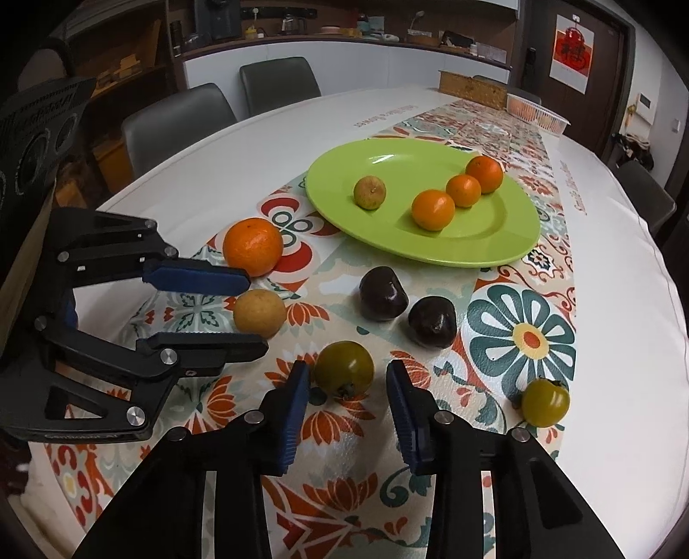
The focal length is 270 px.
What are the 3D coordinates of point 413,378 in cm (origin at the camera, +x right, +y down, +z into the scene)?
(3.4, 4.3, 13.1)

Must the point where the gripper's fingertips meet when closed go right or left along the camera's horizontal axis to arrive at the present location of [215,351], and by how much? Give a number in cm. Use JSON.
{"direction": "left", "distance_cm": 5.8}

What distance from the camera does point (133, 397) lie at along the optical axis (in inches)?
2.56

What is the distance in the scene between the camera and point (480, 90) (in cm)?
65.6

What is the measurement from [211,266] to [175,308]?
0.063m

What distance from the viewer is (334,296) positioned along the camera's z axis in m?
0.164

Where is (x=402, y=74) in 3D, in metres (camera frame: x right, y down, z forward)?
(0.399, -1.636, 1.418)

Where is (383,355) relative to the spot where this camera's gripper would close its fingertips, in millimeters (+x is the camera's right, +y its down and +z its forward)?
(17, -5, 10)

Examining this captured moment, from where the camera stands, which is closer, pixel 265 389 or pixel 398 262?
pixel 265 389

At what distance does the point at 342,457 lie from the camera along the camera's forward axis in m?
0.107

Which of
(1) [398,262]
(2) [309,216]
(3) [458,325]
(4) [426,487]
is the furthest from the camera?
(2) [309,216]

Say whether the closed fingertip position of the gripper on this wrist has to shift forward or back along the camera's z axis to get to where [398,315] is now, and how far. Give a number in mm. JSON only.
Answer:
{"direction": "forward", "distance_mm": 25}

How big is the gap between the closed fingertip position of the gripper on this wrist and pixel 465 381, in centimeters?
6.3

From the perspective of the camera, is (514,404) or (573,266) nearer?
(514,404)

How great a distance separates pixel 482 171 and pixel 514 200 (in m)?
0.043

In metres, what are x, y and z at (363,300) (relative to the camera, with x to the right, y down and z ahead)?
(0.008, 0.003, 0.145)

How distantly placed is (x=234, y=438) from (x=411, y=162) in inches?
11.76

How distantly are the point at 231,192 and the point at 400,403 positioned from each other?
259 mm

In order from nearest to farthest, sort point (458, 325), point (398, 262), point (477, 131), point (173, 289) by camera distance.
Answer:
point (173, 289)
point (458, 325)
point (398, 262)
point (477, 131)

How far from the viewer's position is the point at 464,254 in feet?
0.531

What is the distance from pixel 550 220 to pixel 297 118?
456 millimetres

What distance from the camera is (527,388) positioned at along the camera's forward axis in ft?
0.367

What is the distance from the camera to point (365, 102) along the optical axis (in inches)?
20.35

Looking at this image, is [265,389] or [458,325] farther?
[458,325]

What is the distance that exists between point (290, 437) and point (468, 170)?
0.269m

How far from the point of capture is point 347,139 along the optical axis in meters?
0.333

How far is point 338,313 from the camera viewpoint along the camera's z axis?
156 millimetres
